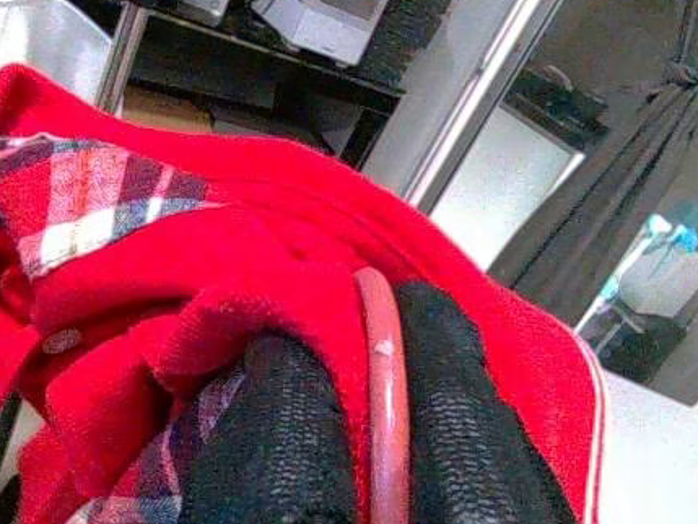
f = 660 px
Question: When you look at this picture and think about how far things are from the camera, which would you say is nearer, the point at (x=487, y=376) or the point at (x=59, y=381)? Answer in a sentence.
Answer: The nearer one is the point at (x=487, y=376).

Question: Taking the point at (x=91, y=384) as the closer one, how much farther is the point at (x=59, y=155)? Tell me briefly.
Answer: 0.020 m behind.

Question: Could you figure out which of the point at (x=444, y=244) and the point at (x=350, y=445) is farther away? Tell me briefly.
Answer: the point at (x=444, y=244)

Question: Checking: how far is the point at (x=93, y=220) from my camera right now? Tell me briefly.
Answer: Estimated at 0.140 m.

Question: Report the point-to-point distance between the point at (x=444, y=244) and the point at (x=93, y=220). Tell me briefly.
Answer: Estimated: 0.076 m.

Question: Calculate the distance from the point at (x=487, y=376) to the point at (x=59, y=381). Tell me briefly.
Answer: Somewhere around 0.106 m.

